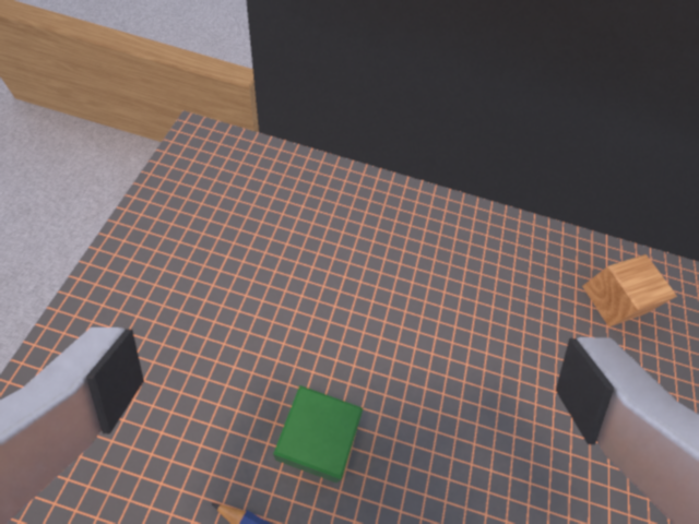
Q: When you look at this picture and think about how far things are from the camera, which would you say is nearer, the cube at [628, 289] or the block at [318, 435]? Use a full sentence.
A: When the cube at [628, 289] and the block at [318, 435] are compared by distance to the camera, the closer is the block.
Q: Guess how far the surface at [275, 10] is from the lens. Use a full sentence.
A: The z-distance from the camera to the surface at [275, 10] is 44.3 cm.
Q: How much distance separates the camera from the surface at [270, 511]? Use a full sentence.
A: The estimated depth of the surface at [270, 511] from the camera is 23.5 cm.
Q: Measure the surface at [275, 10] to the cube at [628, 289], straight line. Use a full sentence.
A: The surface at [275, 10] and the cube at [628, 289] sit about 39.9 cm from each other.
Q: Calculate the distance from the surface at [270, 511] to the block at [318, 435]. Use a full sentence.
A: The surface at [270, 511] and the block at [318, 435] sit about 5.4 cm from each other.
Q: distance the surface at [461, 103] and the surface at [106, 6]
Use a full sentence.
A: The straight-line distance between the surface at [461, 103] and the surface at [106, 6] is 189.3 cm.
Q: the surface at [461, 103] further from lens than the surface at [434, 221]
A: yes
